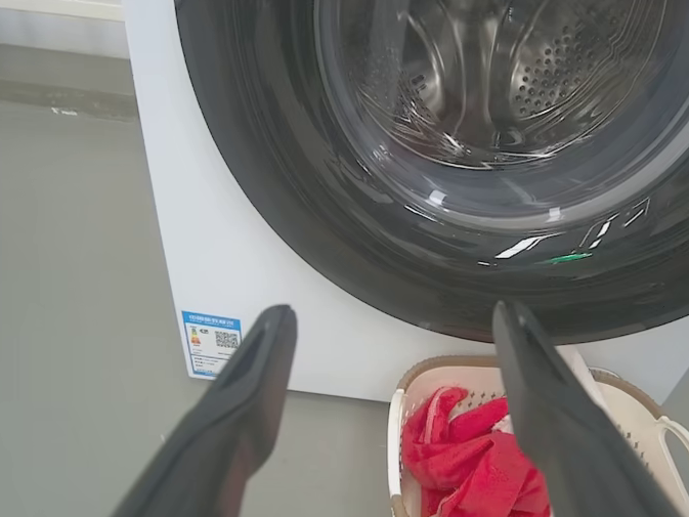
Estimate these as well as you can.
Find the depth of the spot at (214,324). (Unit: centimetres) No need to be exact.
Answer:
62
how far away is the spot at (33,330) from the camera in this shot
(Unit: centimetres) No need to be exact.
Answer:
78
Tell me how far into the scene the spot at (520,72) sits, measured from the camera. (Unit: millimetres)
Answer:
423
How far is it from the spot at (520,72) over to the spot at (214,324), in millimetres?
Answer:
442
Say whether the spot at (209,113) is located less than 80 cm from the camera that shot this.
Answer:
yes
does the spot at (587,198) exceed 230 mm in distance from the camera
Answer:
yes
